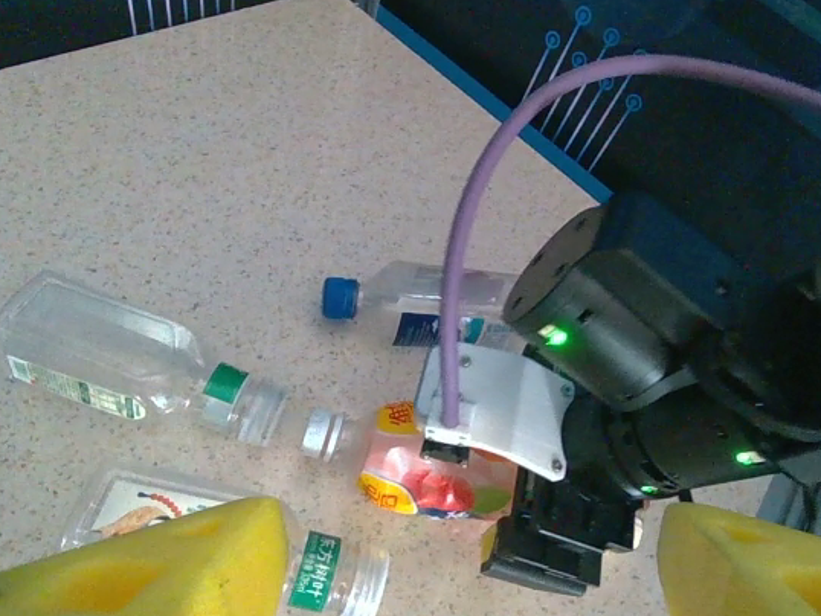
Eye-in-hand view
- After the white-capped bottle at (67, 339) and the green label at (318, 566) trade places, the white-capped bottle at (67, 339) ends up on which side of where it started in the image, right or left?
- right
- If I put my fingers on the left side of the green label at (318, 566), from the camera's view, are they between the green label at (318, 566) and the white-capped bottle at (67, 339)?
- yes
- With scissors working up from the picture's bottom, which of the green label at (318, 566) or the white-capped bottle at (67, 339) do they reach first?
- the green label
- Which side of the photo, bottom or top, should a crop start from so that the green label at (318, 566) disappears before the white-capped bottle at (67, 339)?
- bottom
